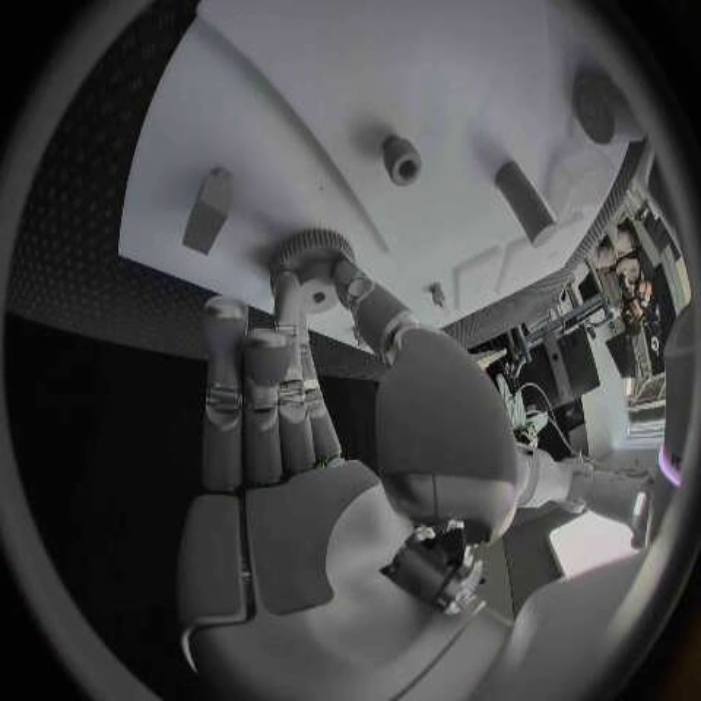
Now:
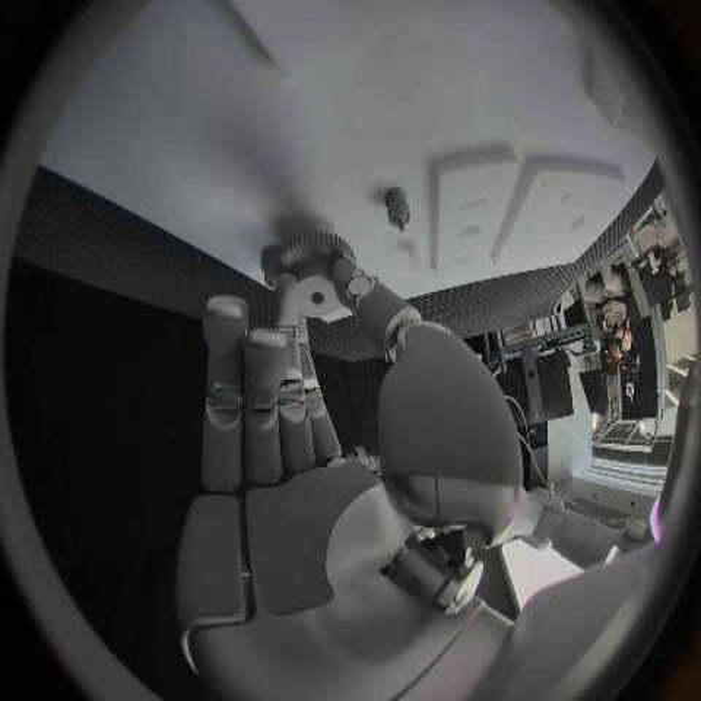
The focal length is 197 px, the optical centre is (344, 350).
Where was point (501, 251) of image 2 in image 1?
[502, 286]
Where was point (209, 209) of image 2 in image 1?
[330, 308]
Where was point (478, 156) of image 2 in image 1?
[480, 257]
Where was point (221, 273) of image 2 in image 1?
[318, 339]
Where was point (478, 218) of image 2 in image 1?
[483, 279]
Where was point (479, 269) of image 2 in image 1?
[489, 298]
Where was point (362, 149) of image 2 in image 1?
[422, 272]
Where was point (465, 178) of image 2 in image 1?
[474, 268]
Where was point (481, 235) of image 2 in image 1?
[486, 284]
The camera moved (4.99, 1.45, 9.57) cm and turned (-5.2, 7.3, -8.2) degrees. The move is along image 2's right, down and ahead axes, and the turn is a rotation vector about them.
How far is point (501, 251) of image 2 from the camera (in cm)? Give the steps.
In image 1: (502, 286)
Lens distortion: too large to triangulate
Depth by eye ≈ 15.2 cm
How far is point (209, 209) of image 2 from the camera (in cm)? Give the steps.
In image 1: (330, 308)
Lens distortion: too large to triangulate
Depth by eye ≈ 9.2 cm
